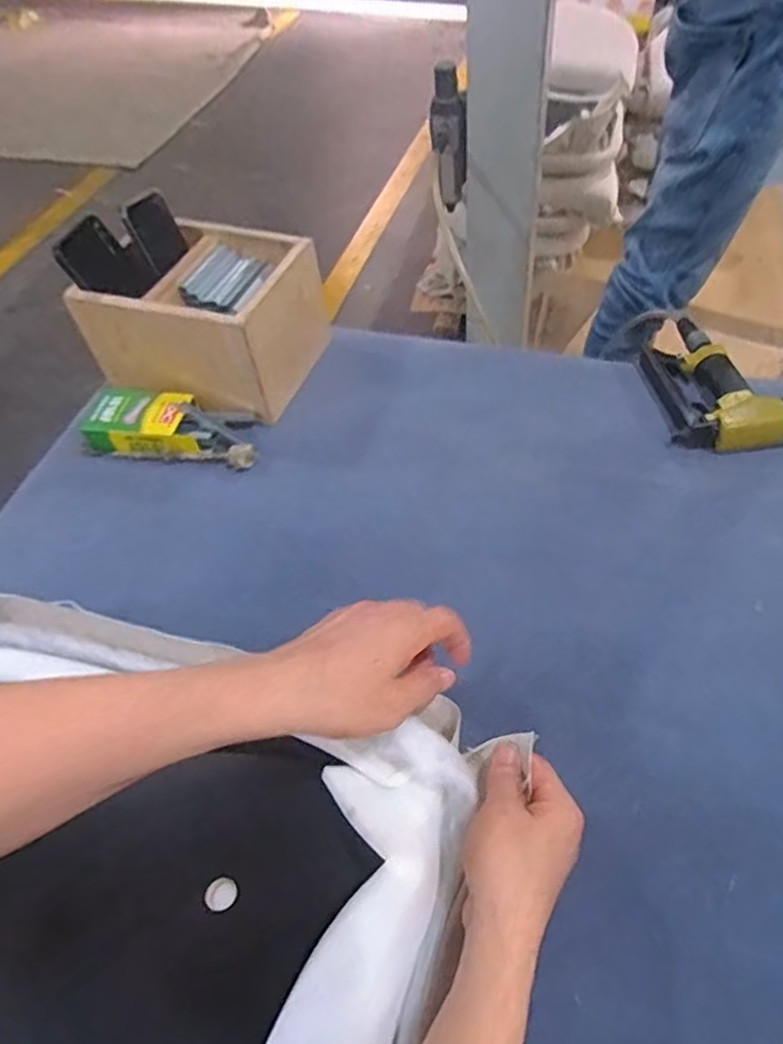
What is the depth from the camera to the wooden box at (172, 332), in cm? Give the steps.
Edge pixels: (64, 306), (327, 306)
Actual size parallel to the image plane ~ 32.1 cm
Size in pixels = 327 - 64 = 263 px
Focal length ~ 640 px
Depth = focal length * actual size / size in pixels = 640 * 32.1 / 263 = 78.1 cm
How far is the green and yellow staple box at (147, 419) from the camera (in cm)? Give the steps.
Edge pixels: (79, 432), (195, 439)
Actual size parallel to the image plane ~ 13.7 cm
Size in pixels = sqrt((195 - 79)**2 + (439 - 432)**2) = 116 px
Depth = focal length * actual size / size in pixels = 640 * 13.7 / 116 = 75.6 cm
